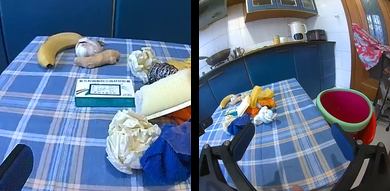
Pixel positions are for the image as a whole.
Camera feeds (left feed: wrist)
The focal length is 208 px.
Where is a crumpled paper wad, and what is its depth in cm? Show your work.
Pixel: (128, 142)
Edge pixels: (107, 130), (145, 151)
Size in pixels = sqrt((145 - 107)**2 + (151 - 130)**2) = 43 px
Real size ~ 4.5 cm
Distance from the camera = focal length * real size / size in pixels = 208 * 4.5 / 43 = 21.8 cm
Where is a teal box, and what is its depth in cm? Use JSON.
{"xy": [104, 93], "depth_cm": 30.9}
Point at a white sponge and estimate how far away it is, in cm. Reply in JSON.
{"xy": [168, 94], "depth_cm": 27.3}
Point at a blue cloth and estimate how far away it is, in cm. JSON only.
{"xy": [168, 162], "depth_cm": 19.9}
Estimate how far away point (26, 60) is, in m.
0.415
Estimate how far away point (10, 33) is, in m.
0.588
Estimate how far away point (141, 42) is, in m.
0.517
